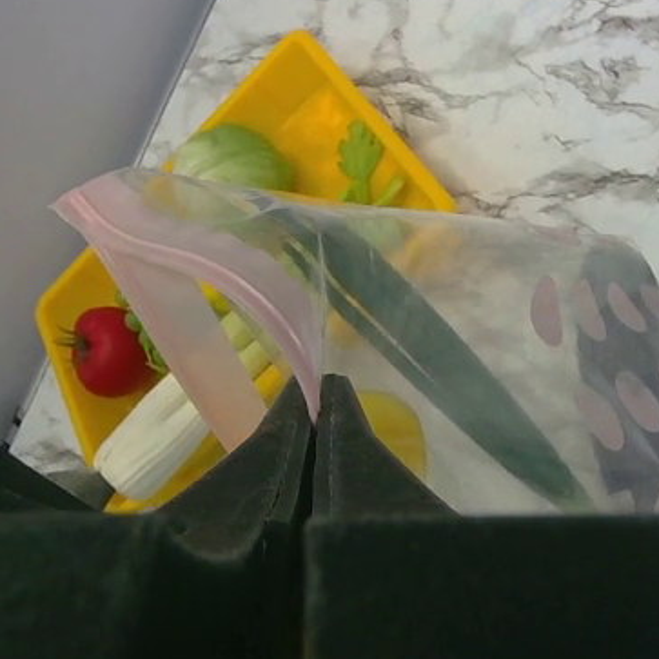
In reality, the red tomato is 60 millimeters wide.
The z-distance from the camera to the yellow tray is 648 millimeters.
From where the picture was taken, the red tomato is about 614 millimeters away.
